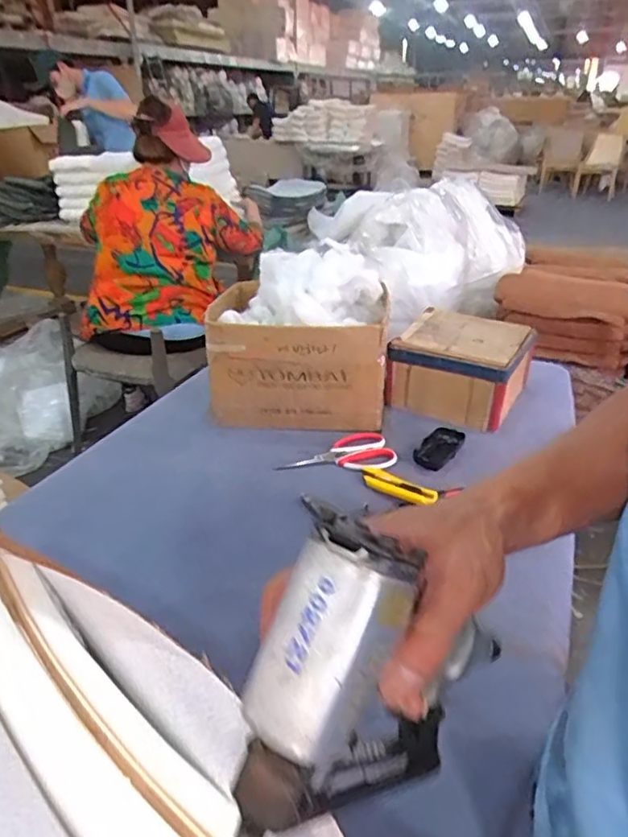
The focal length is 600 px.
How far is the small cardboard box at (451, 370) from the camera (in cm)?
112.0
